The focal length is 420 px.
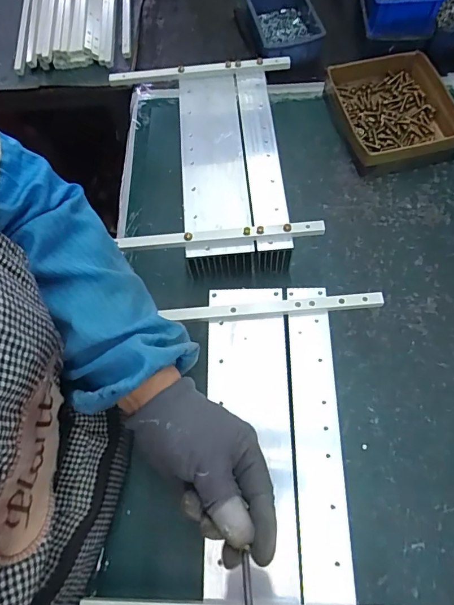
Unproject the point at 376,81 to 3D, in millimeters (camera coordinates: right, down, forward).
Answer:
(228, -338, 628)

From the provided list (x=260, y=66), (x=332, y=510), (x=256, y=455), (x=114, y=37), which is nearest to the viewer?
(x=256, y=455)

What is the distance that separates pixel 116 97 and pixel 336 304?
528mm

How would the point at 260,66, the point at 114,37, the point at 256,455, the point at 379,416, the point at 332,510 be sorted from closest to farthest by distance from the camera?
the point at 256,455, the point at 332,510, the point at 379,416, the point at 260,66, the point at 114,37

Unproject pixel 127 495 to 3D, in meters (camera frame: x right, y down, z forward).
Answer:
(-0.098, 0.188, 0.425)

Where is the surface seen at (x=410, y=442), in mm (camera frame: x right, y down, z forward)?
(184, 139, 436)

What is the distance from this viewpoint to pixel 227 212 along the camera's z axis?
48.0 centimetres

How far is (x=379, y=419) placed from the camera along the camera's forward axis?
1.457 ft

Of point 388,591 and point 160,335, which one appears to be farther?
point 388,591

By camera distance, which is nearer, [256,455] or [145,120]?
[256,455]

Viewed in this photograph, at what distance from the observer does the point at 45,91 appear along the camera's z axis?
27.08 inches

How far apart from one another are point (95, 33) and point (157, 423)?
28.07 inches

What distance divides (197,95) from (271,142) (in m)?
0.130

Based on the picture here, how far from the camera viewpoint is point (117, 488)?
432 mm

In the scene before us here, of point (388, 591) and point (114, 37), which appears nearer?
point (388, 591)

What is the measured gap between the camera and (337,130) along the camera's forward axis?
1.953 ft

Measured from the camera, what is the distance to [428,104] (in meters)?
0.597

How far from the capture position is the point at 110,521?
0.425 metres

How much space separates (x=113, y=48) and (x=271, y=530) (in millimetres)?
743

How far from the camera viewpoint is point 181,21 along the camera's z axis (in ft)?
2.437

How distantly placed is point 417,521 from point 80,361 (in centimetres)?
34.0

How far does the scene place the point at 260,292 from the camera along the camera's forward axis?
0.447 meters

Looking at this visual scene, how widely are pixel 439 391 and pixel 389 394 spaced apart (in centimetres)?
5.3
